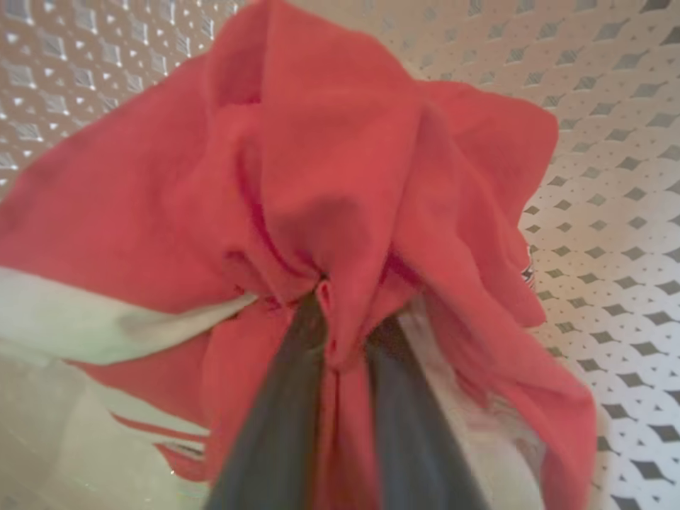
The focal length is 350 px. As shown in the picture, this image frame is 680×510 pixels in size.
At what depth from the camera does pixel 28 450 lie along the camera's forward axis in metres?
0.143

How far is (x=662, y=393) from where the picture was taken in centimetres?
10.5

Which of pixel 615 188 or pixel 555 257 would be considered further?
pixel 555 257

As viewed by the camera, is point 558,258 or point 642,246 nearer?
point 642,246

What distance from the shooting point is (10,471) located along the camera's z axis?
137mm

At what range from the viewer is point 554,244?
0.153 m

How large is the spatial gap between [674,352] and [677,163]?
0.062 metres

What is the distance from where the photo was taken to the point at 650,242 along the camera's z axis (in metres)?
0.119

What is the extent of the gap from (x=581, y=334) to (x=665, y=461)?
0.166ft

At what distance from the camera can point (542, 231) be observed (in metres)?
0.158

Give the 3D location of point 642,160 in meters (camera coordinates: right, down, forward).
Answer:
(0.106, -0.033, 0.113)

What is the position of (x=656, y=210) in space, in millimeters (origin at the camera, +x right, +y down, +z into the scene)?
(112, -16, 115)

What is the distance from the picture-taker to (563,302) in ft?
0.486

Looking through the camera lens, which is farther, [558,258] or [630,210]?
[558,258]

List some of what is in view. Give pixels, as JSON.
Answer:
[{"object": "clothing", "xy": [329, 177]}]

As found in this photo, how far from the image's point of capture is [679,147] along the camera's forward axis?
102 mm

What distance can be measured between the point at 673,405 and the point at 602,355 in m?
0.028

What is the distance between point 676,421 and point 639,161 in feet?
0.281
